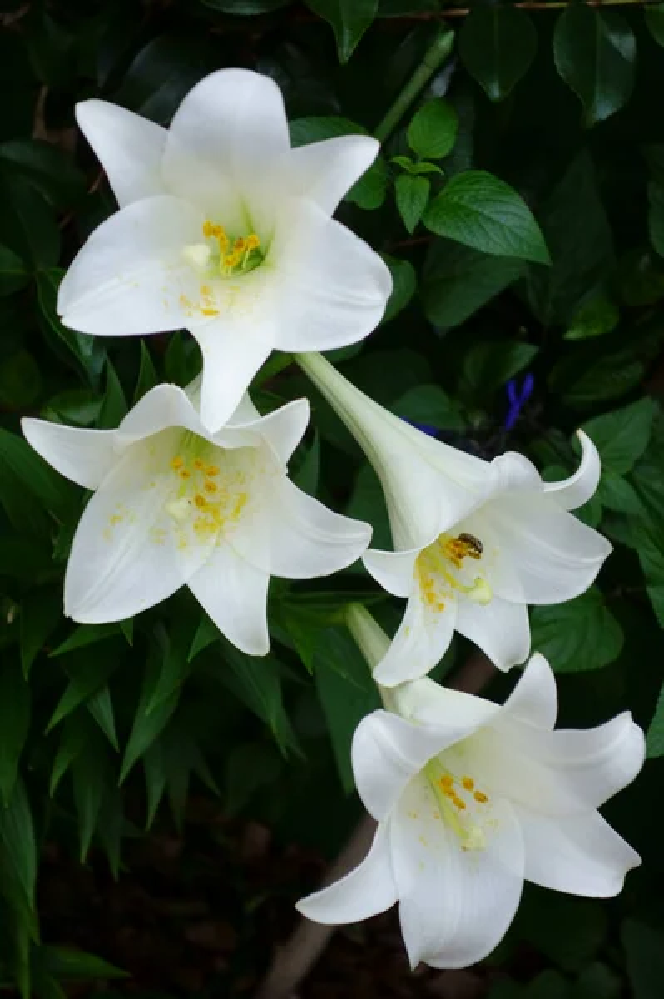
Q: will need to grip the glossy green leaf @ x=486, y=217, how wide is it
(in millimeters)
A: About 26 mm
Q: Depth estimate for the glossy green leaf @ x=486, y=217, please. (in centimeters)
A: About 63.9 cm
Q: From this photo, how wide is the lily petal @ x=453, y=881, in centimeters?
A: About 4.3 cm
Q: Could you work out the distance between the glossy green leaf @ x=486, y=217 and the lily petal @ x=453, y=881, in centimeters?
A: About 23.5 cm
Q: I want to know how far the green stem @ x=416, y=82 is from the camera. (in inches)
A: About 26.9 in
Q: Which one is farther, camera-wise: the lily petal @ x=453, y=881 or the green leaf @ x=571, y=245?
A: The green leaf
